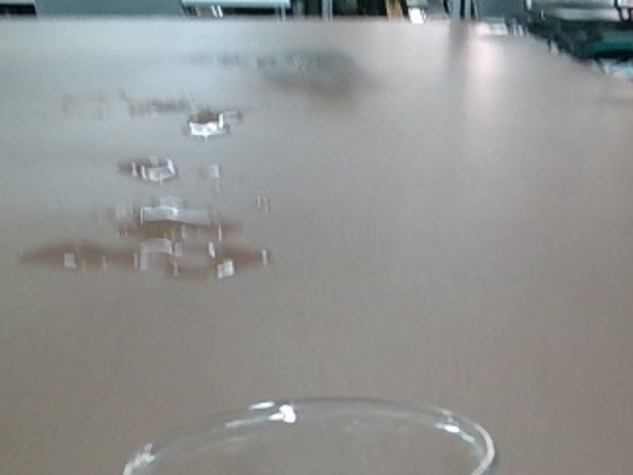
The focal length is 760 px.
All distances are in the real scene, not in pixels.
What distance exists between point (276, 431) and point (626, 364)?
0.140 meters

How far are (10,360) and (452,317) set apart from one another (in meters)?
0.176

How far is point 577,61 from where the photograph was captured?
109.4 cm

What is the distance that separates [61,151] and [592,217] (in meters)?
0.392

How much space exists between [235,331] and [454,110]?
49.7cm

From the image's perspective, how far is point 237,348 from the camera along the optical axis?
0.993 ft

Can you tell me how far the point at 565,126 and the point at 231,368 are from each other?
1.640 feet

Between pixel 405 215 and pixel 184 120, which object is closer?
pixel 405 215

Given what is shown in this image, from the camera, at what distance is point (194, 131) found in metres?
0.654

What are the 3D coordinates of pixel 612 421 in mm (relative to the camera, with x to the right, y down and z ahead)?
(102, 63, 248)

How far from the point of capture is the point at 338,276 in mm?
366

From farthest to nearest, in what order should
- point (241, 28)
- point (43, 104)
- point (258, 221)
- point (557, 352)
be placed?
1. point (241, 28)
2. point (43, 104)
3. point (258, 221)
4. point (557, 352)

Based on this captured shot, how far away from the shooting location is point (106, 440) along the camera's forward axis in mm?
248

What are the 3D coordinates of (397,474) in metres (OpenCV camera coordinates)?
(0.026, 0.076, 0.239)

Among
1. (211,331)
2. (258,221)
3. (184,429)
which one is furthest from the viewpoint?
(258,221)

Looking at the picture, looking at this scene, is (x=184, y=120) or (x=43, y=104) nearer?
(x=184, y=120)

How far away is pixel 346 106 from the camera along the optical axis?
0.759m

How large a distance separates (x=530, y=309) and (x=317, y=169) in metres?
0.252

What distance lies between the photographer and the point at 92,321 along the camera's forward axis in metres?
0.328

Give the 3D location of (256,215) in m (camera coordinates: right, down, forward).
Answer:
(-0.034, -0.012, 0.452)

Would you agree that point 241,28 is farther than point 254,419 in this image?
Yes

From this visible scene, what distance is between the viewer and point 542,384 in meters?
0.271

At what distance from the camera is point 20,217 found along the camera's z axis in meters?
0.451
